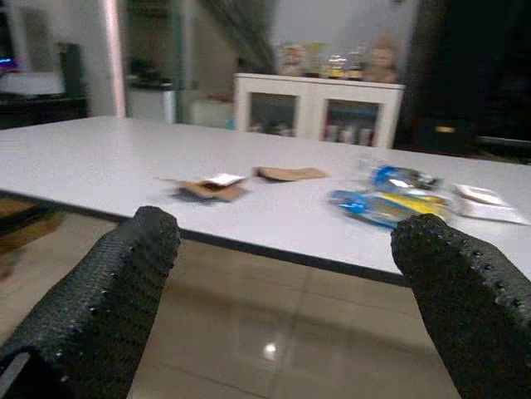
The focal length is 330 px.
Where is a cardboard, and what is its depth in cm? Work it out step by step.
Position in the image: (274, 174)
Edges: (255, 174), (328, 175)
Apparent span = √((328 - 255)² + (175 - 174)²) = 73 px
Actual span ≈ 14.6 cm
Distance = focal length · actual span / apparent span = 330 · 14.6 / 73 = 66.0 cm
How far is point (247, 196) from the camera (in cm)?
51.3
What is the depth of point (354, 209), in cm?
44.7
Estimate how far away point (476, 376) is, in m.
0.069
